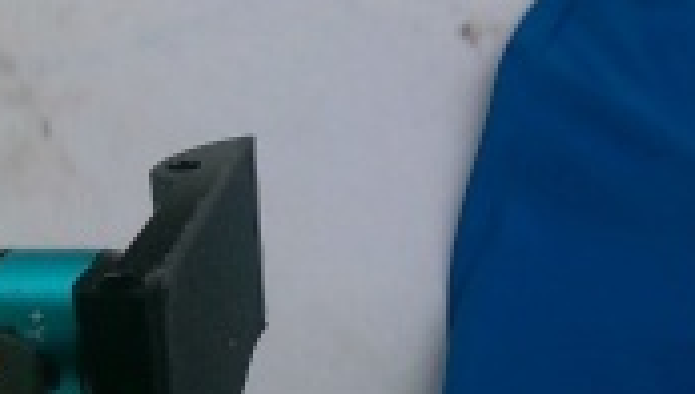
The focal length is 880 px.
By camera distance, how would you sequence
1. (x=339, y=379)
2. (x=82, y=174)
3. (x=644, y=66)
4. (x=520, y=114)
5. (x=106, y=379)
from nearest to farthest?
(x=106, y=379) < (x=339, y=379) < (x=82, y=174) < (x=520, y=114) < (x=644, y=66)

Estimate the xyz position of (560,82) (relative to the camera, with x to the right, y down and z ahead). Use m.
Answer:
(0.057, -0.030, 0.227)

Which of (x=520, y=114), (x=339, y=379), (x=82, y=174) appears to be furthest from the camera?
(x=520, y=114)

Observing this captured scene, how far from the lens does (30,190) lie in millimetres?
188

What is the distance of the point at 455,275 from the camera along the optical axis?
0.190m

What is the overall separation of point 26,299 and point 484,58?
17.5 centimetres

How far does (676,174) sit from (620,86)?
3.0 centimetres

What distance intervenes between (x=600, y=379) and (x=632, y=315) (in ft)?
0.063

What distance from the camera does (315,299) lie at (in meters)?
0.181

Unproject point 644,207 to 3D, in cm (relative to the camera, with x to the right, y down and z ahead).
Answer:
(7.3, 0.2, 20.8)

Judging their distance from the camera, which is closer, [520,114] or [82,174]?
[82,174]

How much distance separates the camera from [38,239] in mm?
181

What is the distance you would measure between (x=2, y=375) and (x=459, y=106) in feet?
0.552

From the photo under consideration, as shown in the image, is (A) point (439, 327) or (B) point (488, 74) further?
(B) point (488, 74)

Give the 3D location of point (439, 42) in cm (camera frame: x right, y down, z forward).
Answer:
(2.6, -4.2, 23.8)

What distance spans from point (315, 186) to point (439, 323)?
0.043 m

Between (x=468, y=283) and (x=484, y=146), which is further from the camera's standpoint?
(x=484, y=146)

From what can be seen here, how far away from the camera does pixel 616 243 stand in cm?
20.1

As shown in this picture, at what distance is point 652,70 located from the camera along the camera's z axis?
0.242 metres

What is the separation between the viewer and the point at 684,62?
0.811ft

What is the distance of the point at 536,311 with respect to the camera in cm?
18.7

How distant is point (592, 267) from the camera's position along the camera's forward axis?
196 mm

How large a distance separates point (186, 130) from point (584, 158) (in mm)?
97
